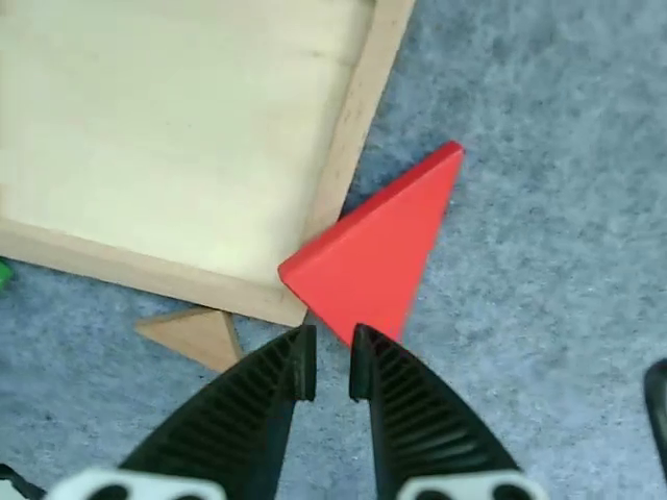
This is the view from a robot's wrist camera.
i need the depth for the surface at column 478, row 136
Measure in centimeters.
14.7 centimeters.

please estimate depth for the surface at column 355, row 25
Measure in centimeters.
13.0 centimeters.

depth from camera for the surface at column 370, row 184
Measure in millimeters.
155 millimeters.

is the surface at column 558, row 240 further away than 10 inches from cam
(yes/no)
No.

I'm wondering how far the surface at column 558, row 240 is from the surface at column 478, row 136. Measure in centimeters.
4.8 centimeters.

